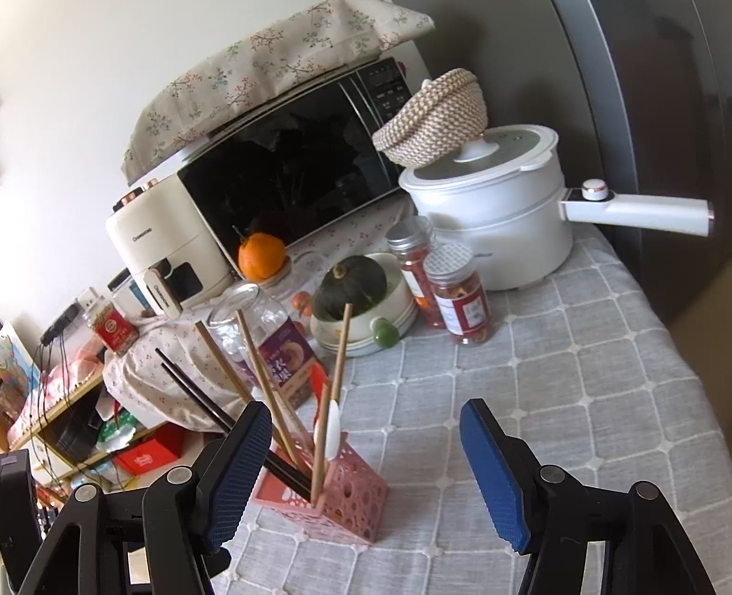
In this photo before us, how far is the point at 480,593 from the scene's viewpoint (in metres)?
0.19

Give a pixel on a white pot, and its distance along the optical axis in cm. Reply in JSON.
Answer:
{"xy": [497, 220], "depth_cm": 39.4}

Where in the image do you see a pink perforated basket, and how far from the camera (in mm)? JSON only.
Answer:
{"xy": [348, 499], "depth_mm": 255}

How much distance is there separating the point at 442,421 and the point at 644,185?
1.525 feet

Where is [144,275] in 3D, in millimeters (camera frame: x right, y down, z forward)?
(-457, -49, 608)

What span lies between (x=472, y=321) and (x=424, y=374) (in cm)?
8.9

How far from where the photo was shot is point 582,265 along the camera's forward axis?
16.93 inches

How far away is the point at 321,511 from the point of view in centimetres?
21.8

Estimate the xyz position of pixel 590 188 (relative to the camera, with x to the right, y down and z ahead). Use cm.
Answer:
(27.9, -13.9, 35.1)

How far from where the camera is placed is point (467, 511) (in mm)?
260

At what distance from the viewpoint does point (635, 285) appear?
355 mm

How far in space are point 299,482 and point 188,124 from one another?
1.847 feet

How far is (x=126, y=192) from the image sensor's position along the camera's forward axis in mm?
806

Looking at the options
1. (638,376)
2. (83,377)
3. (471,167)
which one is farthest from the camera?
(83,377)

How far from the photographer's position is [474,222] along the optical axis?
1.331ft

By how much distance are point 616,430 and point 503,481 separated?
271mm

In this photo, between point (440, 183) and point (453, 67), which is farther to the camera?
point (453, 67)

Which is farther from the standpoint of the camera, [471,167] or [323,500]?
[471,167]

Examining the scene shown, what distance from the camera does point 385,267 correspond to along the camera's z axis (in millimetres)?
518
